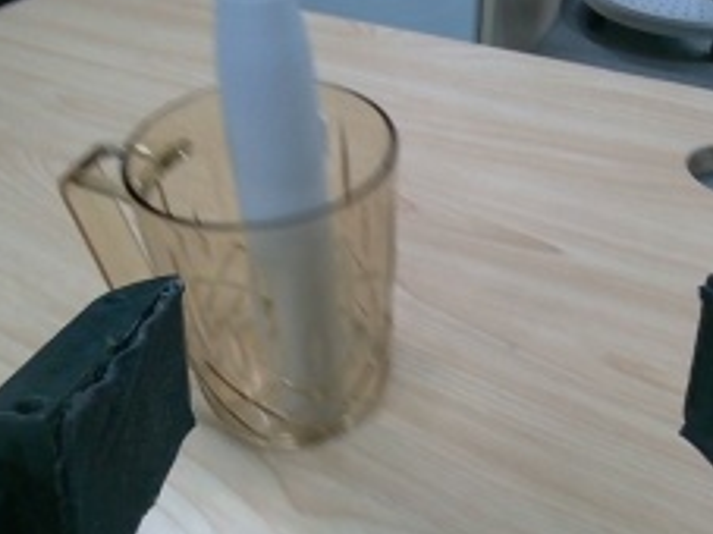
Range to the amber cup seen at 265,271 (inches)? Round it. Roughly 7 inches from the viewpoint.
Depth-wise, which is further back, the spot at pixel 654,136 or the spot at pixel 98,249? It would be the spot at pixel 654,136.
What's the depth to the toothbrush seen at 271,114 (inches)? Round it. The camera is 6 inches from the toothbrush seen at 271,114.
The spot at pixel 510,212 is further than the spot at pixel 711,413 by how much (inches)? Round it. Approximately 9 inches.
